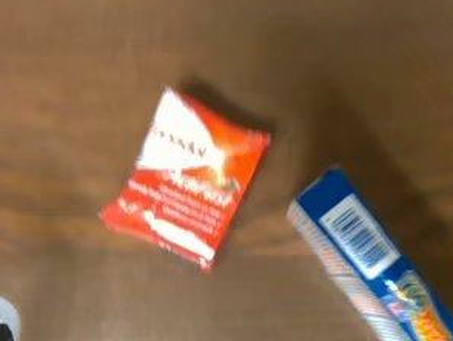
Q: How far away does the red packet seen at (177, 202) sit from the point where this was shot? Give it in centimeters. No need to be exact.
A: 28 cm
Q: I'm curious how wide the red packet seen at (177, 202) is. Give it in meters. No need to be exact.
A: 0.06 m
